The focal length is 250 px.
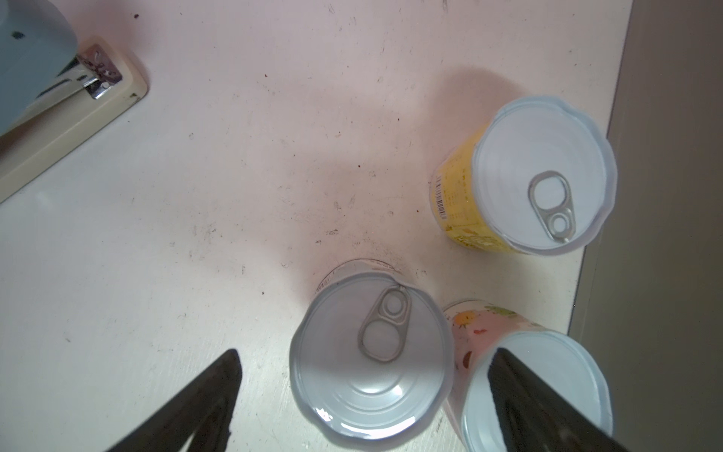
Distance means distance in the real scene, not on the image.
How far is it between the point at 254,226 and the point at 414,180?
116mm

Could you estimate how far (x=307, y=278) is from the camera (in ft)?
0.568

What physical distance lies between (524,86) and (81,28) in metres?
0.315

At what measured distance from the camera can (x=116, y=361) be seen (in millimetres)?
162

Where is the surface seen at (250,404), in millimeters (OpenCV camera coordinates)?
(-75, 112, 167)

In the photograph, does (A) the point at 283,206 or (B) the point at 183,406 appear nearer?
(B) the point at 183,406

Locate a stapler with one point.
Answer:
(58, 78)

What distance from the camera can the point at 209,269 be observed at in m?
0.169

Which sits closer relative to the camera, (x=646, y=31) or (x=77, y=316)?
(x=77, y=316)

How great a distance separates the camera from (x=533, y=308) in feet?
0.605

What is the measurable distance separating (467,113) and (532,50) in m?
0.072

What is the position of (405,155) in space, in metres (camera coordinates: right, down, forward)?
(0.030, -0.044, 0.183)

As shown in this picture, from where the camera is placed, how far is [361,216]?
0.584 feet

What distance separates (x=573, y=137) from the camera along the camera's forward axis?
0.127 metres

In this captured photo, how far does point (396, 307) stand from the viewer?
0.383 feet

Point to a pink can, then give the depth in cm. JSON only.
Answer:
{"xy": [473, 332], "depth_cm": 13.6}

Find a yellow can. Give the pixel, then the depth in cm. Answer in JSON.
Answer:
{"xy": [543, 176], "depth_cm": 12.5}

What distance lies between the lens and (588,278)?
181mm

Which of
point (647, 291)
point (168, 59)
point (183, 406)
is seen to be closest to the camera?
point (183, 406)

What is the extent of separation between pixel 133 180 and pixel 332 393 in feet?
0.585
